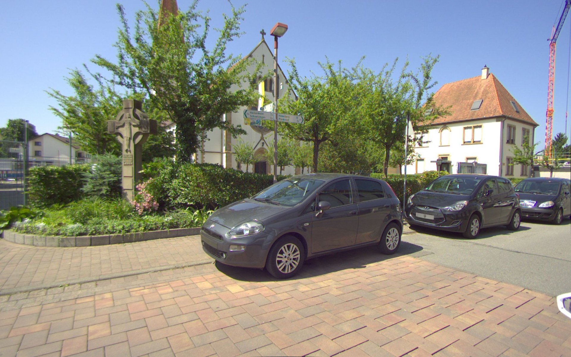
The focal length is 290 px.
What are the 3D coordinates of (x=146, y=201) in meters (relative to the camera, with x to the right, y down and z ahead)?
(-3.47, 0.49, 7.22)

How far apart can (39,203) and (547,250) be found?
1226 cm

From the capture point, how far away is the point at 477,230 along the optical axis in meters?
8.34

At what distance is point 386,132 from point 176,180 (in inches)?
312

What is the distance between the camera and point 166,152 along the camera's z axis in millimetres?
38780

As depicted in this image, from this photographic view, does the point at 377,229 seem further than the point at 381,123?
No

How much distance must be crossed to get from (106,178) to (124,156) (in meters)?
0.71

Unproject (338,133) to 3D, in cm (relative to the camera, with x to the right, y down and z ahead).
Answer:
(171, -153, 988)

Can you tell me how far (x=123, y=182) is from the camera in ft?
24.4

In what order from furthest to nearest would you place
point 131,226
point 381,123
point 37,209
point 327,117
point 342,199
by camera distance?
point 381,123 → point 327,117 → point 37,209 → point 131,226 → point 342,199

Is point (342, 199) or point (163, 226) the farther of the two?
point (163, 226)

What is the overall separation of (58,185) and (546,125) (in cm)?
8803

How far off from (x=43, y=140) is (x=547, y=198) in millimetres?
94811

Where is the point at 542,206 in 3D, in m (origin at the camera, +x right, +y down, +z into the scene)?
(8.95, 0.88, 10.28)

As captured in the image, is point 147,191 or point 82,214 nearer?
point 82,214

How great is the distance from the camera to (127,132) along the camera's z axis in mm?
7335

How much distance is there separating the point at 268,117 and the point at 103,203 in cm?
466

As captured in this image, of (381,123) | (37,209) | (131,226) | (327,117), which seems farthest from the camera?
(381,123)

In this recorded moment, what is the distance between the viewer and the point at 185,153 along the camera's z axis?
7.36 m

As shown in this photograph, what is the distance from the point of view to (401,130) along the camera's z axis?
11052mm

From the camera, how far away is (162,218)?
22.4 ft

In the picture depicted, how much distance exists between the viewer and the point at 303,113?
27.0 ft

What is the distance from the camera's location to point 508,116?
3233 centimetres
